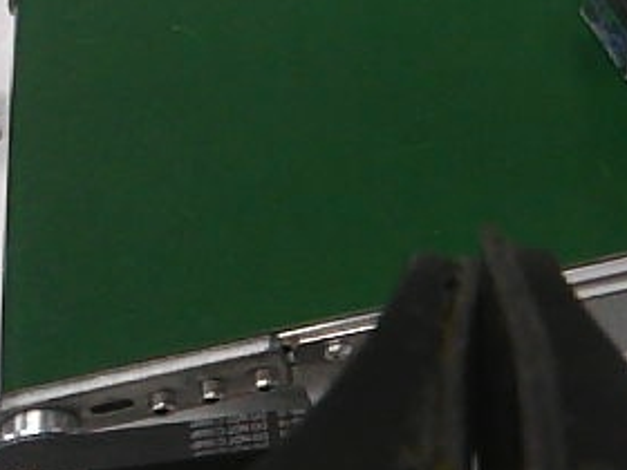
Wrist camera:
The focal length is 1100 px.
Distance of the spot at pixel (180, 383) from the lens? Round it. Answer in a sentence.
The range from the camera to the spot at pixel (180, 383) is 32 cm.
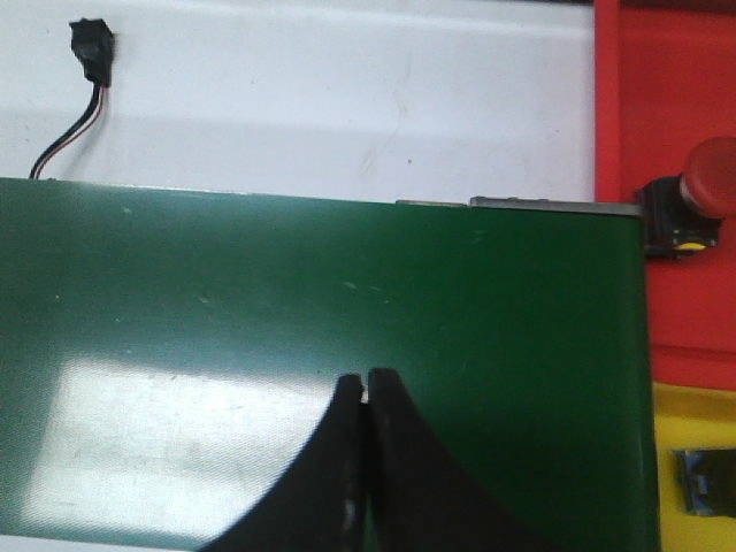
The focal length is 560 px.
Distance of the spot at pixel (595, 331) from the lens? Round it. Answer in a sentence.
The range from the camera to the spot at pixel (595, 331) is 24 cm.
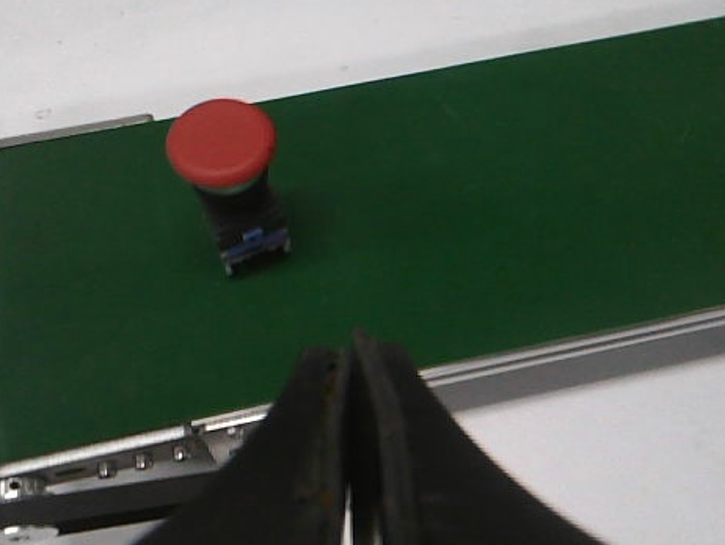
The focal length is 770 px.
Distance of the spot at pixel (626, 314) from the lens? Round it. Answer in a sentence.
The range from the camera to the spot at pixel (626, 314) is 32 cm.
